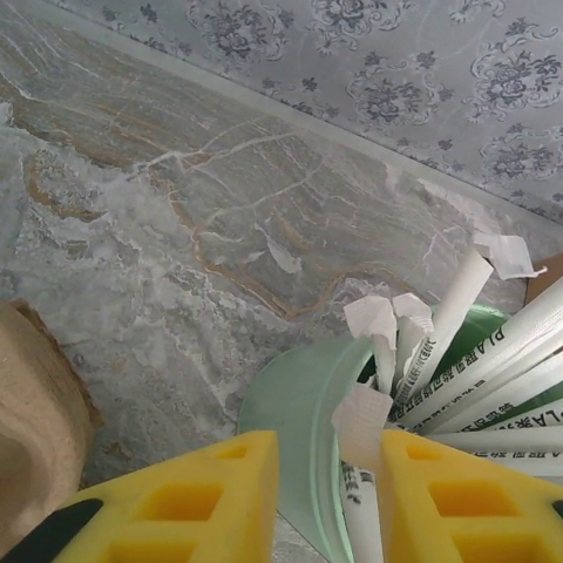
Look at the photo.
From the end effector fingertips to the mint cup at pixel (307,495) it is 68 millimetres.
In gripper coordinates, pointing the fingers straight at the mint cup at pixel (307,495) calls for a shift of 6 millimetres to the left and 57 millimetres down.
